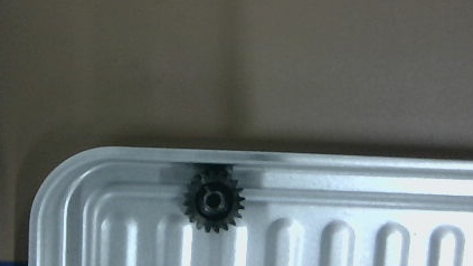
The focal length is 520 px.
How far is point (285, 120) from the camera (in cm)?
18.9
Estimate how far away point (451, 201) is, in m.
0.190
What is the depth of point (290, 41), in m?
0.186
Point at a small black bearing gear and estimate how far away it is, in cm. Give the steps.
Position in the image: (213, 200)
Edges: (214, 165), (214, 229)
Span in the image = 229 − 165 = 64 px
Physical span ≈ 2.2 cm
Depth = focal length × physical span ÷ span in the image = 520 × 2.2 ÷ 64 = 17.9 cm
